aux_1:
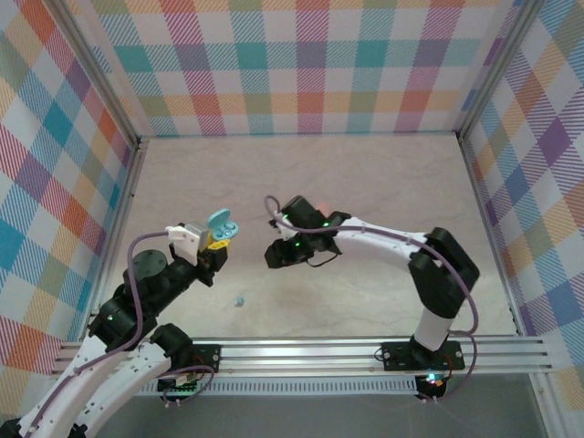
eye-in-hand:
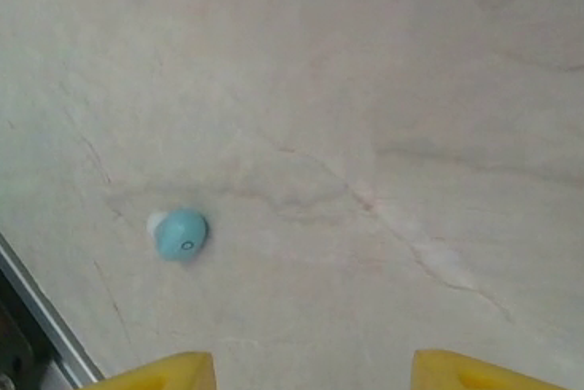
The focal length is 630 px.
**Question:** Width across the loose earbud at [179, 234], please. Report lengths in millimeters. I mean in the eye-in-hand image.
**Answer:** 21 millimeters

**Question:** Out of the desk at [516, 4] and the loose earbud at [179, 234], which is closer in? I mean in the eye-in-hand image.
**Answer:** The desk

